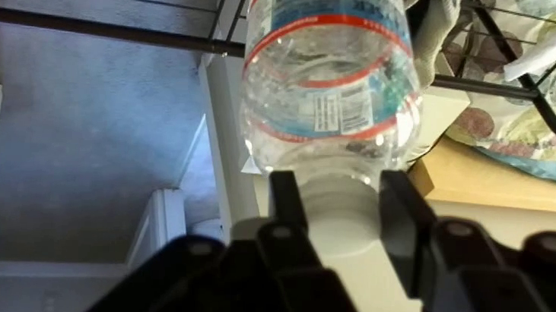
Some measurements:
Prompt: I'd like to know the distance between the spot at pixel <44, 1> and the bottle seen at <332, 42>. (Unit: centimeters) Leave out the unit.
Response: 174.5

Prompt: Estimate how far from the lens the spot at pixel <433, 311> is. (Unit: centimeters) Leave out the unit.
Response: 12.9

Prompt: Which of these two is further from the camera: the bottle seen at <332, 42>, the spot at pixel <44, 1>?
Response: spot at pixel <44, 1>

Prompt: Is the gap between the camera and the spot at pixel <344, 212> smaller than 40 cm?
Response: Yes.

